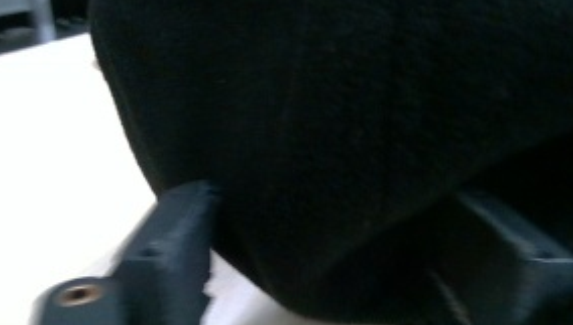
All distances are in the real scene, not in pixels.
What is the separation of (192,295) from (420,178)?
56 millimetres

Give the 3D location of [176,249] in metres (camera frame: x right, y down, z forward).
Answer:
(-0.019, 0.015, 0.075)

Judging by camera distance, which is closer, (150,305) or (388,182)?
(150,305)

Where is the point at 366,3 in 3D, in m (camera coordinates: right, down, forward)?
(0.017, -0.033, 0.093)

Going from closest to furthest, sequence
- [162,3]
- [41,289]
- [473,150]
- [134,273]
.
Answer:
[134,273]
[473,150]
[162,3]
[41,289]

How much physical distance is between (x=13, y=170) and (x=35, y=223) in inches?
2.49

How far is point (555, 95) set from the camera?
89 mm

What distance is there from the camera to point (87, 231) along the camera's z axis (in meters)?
0.28

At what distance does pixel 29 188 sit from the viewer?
0.31m

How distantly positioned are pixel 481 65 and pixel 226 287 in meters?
0.21

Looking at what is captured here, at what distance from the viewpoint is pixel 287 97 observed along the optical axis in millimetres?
106

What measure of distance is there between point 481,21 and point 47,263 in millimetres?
264

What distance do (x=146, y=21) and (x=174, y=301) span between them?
3.20 inches

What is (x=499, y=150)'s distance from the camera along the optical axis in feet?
0.31

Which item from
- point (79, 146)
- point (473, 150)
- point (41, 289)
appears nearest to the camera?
point (473, 150)

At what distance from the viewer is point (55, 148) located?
0.35 meters

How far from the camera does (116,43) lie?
127 mm

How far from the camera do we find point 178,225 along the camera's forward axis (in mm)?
81

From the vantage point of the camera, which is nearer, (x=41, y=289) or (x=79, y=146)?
(x=41, y=289)

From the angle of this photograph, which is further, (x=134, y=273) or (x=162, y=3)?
(x=162, y=3)

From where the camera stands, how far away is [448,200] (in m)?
0.09

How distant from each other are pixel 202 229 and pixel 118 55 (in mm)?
67

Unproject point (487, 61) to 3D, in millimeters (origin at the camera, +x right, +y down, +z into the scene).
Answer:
(40, -20, 89)
